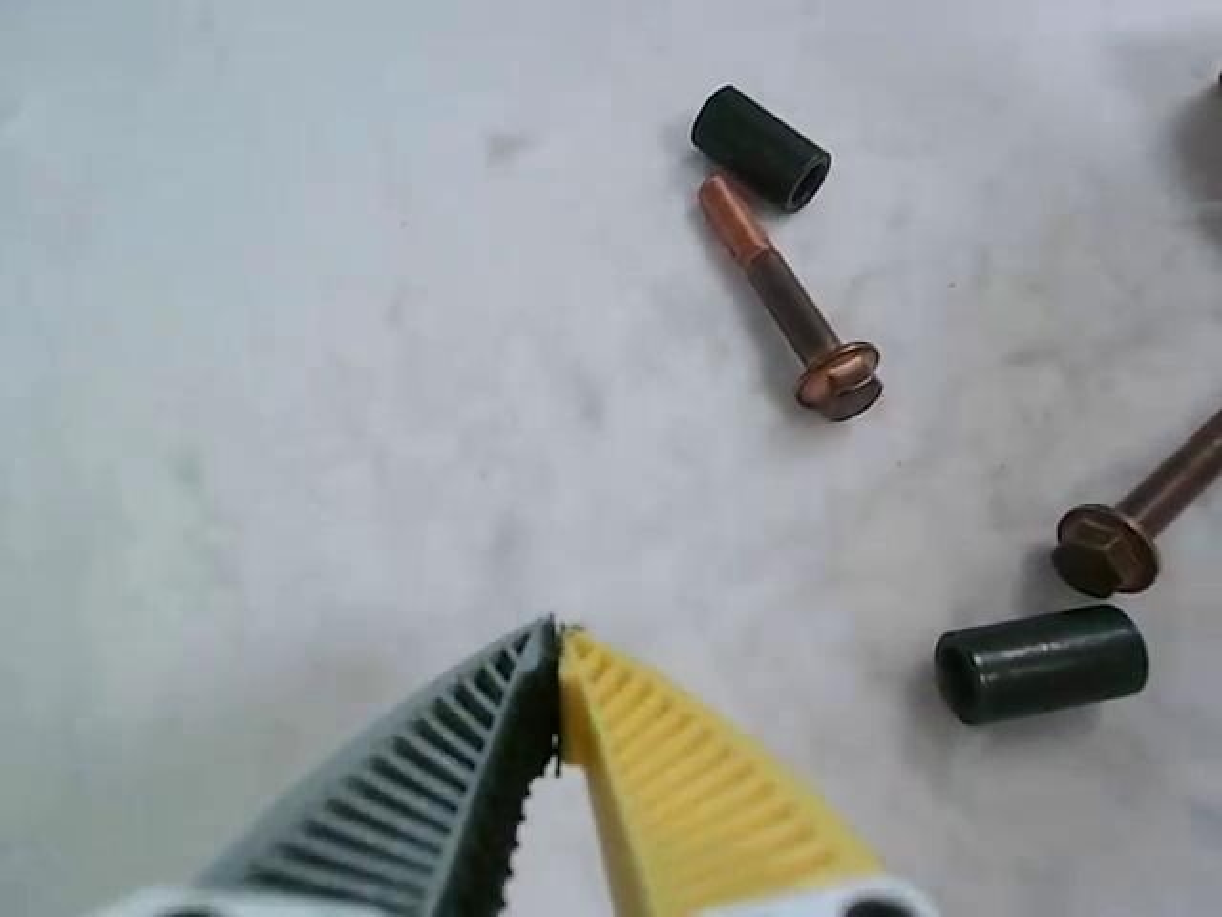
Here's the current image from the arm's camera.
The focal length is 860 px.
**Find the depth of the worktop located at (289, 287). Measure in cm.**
Approximately 23.5 cm.

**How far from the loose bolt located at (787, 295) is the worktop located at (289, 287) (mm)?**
Approximately 134 mm.

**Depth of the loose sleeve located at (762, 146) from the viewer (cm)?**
Approximately 23.9 cm.

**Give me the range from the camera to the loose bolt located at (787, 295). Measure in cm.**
Approximately 22.1 cm.

